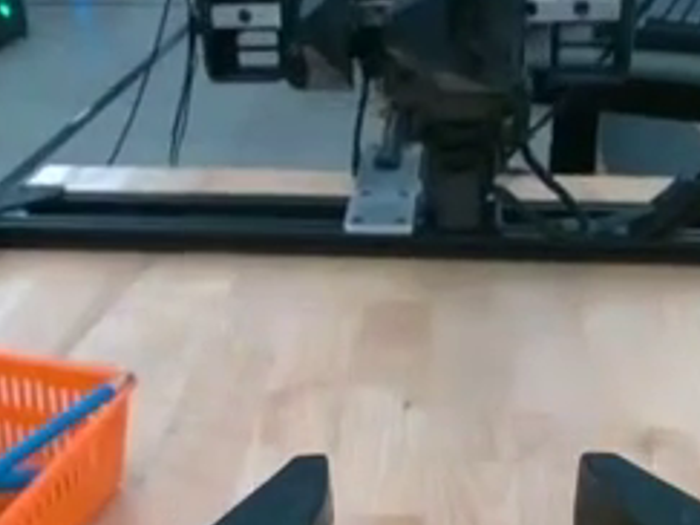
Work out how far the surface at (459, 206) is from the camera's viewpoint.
I'd say 0.689m.
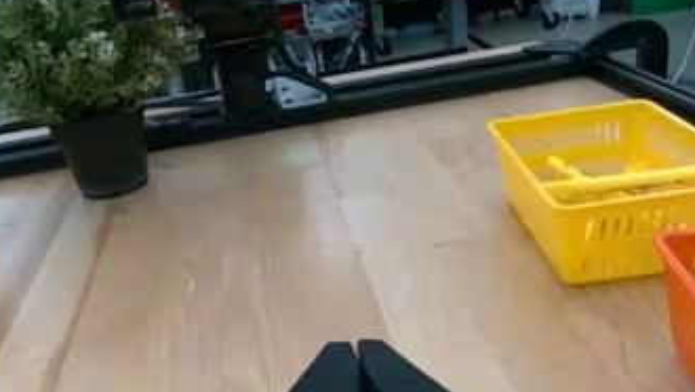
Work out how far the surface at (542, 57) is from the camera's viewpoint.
I'd say 0.800m.
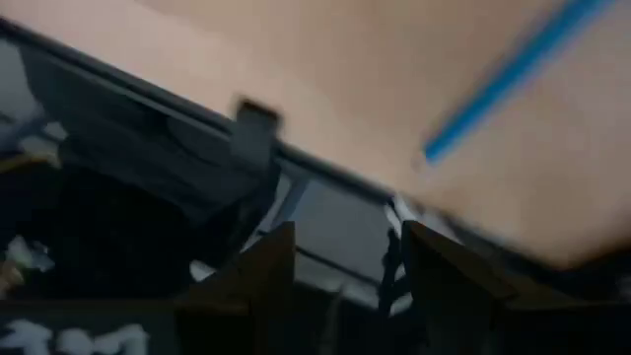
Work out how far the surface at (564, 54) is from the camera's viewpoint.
I'd say 0.114m.
